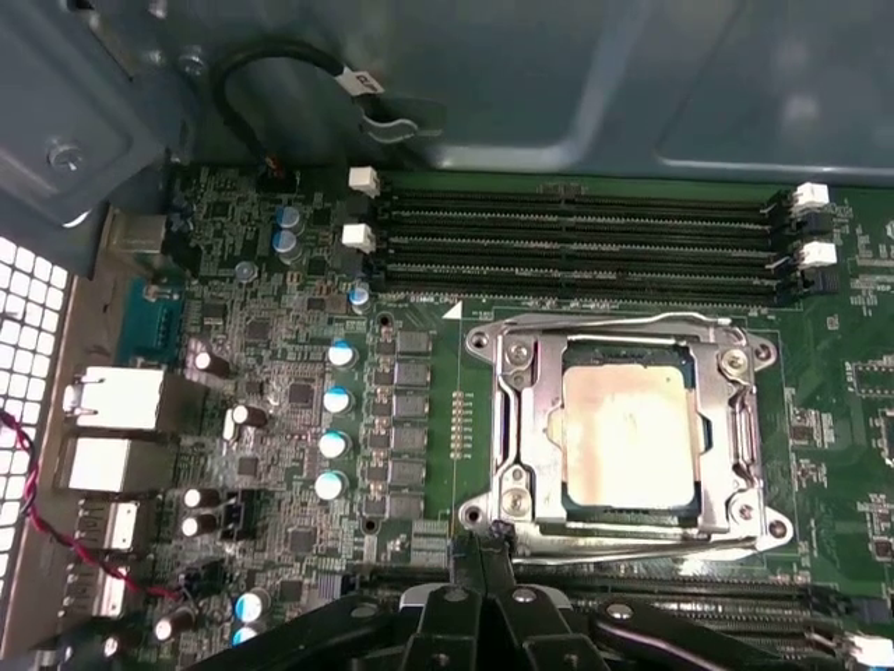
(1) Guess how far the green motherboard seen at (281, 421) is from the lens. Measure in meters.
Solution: Roughly 0.182 m.
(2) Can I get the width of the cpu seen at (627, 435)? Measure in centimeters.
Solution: Roughly 4.1 cm.
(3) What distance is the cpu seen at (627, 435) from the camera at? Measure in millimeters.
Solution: Roughly 170 mm.
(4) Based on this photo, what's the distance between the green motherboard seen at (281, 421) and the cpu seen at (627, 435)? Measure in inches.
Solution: Roughly 4.4 in.
